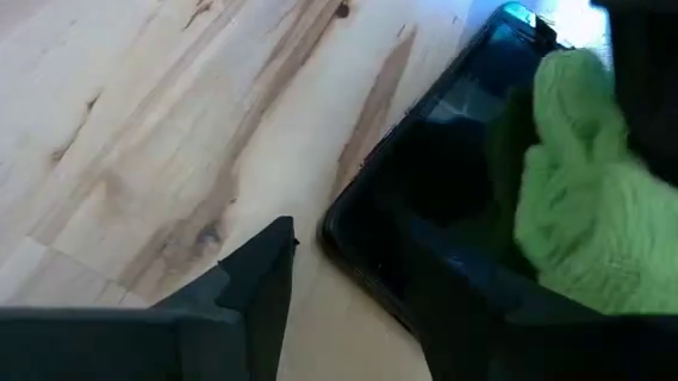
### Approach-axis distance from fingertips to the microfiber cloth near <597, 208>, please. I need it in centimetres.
Around 0.7 centimetres forward.

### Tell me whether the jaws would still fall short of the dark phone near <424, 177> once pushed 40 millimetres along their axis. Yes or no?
no

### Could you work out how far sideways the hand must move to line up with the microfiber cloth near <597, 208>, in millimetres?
78 millimetres to the right to line up with the microfiber cloth near <597, 208>.

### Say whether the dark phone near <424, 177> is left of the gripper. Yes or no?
no

